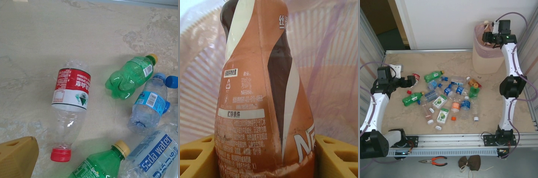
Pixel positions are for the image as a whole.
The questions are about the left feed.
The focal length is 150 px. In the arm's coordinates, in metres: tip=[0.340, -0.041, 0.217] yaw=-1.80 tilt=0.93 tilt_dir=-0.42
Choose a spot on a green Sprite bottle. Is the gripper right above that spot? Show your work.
Green Sprite bottle: pixel (101, 164)
Spot straight below the gripper: (81, 152)
Gap right in the image ≈ 0.028 m
Gap up in the image ≈ -0.018 m
Image right, in the arm's axes = (cos(yaw), sin(yaw)) = (cos(-1.80), sin(-1.80)) = (-0.227, -0.974)
Image up, in the arm's axes = (-sin(yaw), cos(yaw)) = (0.974, -0.227)
Move = gap right × image right + gap up × image up = 0.028 × (-0.227, -0.974) + (-0.018) × (0.974, -0.227) = (-0.024, -0.023) m
New position = tip + move = (0.340, -0.041) + (-0.024, -0.023) = (0.316, -0.064) m
Length of the move = √((-0.024)² + (-0.023)²) = 0.033 m
Lined up (within 0.02 m)? 0.033 ≥ 0.02, so no
